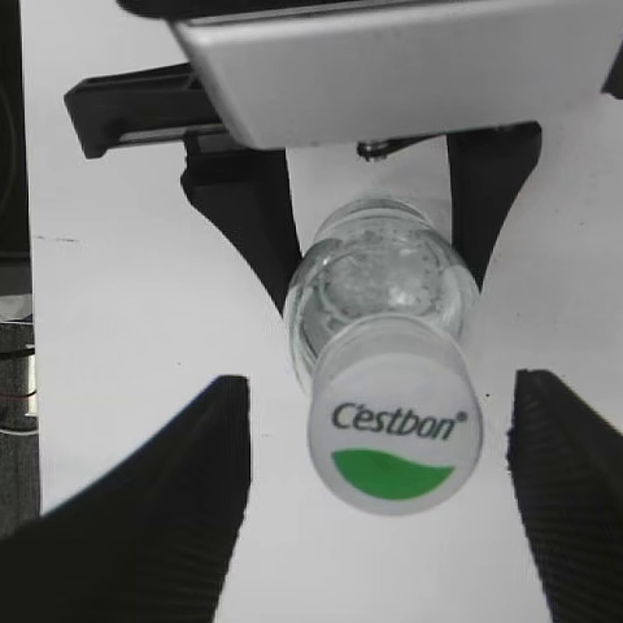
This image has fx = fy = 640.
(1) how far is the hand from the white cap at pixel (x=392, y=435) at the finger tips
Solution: 0.9 centimeters
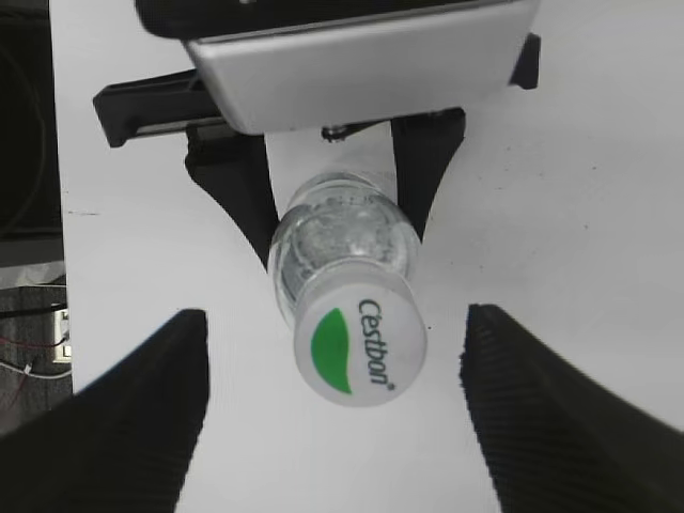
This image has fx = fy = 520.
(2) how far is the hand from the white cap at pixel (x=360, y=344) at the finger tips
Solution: 0.5 centimeters
